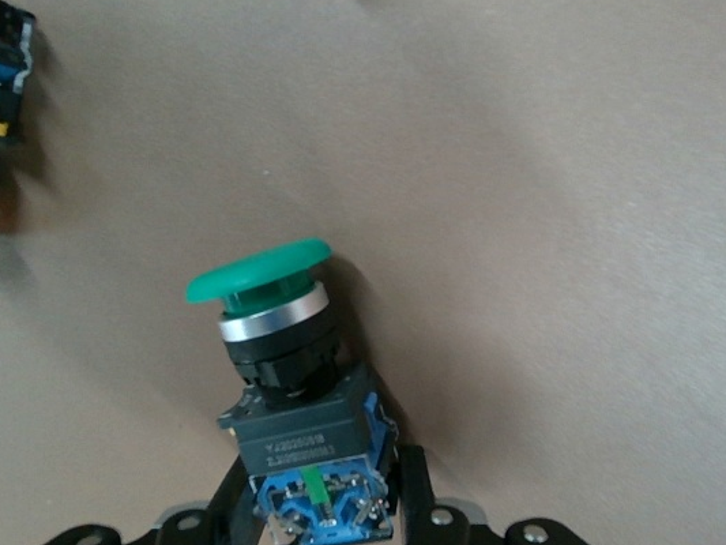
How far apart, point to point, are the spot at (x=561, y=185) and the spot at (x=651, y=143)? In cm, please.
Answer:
Just about 2.2 cm.
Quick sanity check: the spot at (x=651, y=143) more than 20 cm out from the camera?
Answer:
nope
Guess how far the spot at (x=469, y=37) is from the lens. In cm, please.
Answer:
13.0 cm, roughly.
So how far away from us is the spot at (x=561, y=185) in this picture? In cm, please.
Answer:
The depth is 13.2 cm.
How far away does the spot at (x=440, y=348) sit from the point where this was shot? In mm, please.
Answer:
Roughly 147 mm from the viewpoint.
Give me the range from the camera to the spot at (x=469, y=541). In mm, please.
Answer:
Maybe 115 mm.
